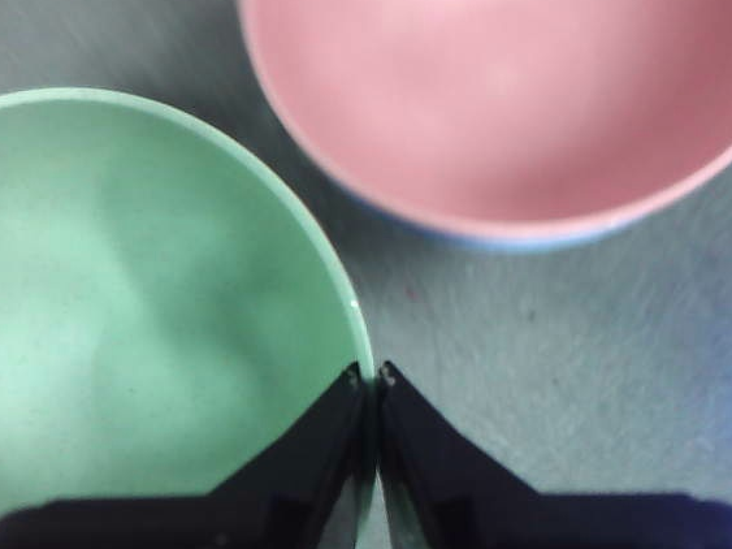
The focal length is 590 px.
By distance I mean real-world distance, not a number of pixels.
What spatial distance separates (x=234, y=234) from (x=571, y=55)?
0.525 feet

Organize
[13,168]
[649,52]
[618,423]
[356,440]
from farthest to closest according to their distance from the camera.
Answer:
[618,423], [649,52], [13,168], [356,440]

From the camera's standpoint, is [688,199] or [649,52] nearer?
[649,52]

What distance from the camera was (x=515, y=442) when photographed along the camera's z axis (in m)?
0.242

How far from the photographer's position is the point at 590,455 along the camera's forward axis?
23.7cm

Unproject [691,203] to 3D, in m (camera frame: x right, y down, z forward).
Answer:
(0.133, -0.029, 0.242)

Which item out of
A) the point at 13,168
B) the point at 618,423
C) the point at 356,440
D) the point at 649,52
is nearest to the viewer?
the point at 356,440

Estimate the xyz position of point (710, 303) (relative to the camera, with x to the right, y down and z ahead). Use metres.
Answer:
(0.137, 0.012, 0.235)

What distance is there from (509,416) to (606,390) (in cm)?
4.0

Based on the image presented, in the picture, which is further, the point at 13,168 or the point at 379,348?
the point at 379,348

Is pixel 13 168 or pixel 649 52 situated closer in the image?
pixel 13 168

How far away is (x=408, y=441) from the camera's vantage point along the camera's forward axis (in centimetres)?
9.4

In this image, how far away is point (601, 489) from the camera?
0.776 feet

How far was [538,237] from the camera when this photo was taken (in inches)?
6.42

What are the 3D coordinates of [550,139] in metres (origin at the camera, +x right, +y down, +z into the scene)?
(0.070, -0.051, 0.223)

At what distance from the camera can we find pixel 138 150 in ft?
0.457

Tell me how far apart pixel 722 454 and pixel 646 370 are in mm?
41

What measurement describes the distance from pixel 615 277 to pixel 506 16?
117mm

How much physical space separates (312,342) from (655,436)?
0.519 ft

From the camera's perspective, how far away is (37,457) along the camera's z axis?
6.39 inches

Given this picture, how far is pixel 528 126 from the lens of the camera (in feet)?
0.758

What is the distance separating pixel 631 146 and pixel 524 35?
0.246ft

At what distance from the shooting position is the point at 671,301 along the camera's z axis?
0.237m
